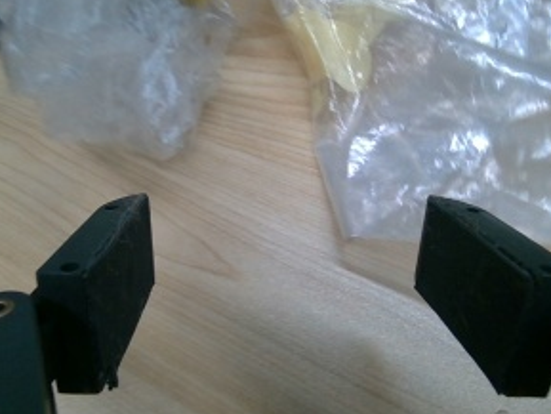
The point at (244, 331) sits 12.9 cm from the camera.
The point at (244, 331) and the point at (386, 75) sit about 12.3 cm from each other.
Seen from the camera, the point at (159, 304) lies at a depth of 13.4 cm.
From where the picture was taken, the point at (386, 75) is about 18.1 cm away.
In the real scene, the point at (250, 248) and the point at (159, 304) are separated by 3.6 cm, point to point.
